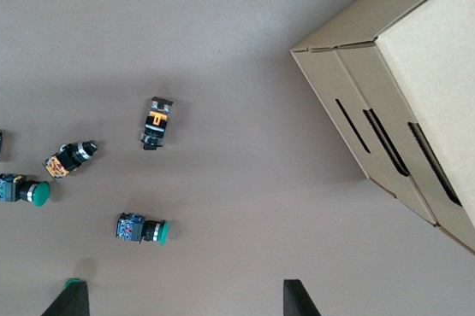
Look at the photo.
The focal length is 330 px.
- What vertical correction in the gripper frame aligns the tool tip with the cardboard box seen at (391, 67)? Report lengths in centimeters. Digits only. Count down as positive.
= -12.1
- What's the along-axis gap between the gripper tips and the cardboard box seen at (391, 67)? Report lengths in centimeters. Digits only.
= 8.9
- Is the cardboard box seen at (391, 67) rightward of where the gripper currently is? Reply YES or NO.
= YES
